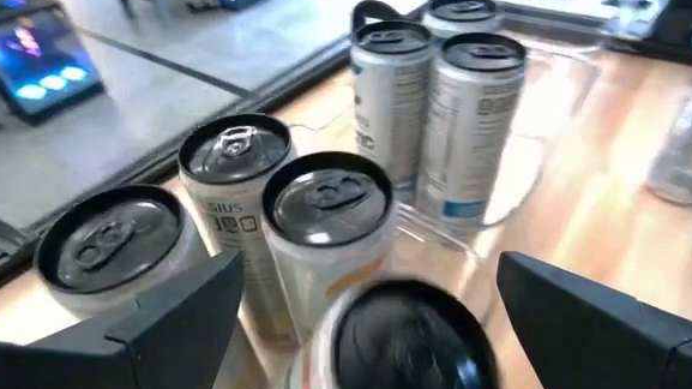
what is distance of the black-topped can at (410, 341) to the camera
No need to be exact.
~12 cm.
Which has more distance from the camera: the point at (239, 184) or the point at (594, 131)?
The point at (594, 131).
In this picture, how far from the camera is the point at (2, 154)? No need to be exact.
~200 cm.
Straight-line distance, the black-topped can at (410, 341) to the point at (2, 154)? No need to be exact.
~264 cm.
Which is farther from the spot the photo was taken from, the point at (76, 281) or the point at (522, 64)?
The point at (522, 64).
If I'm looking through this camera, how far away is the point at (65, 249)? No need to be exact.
~15 cm.
